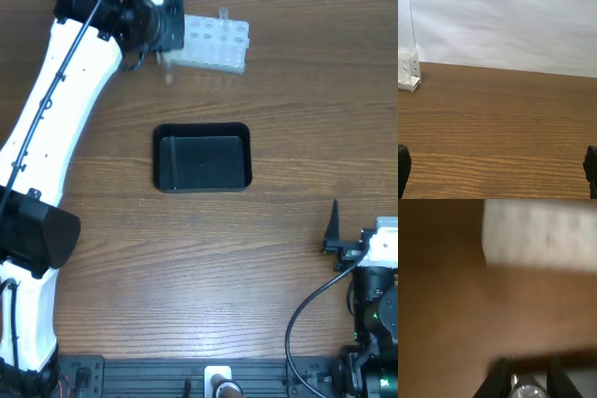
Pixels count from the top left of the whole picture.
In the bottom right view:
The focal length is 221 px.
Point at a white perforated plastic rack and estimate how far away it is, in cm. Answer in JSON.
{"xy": [557, 239], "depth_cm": 24.7}
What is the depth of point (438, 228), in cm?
31.2
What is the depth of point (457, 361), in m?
0.303
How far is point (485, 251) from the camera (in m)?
0.307
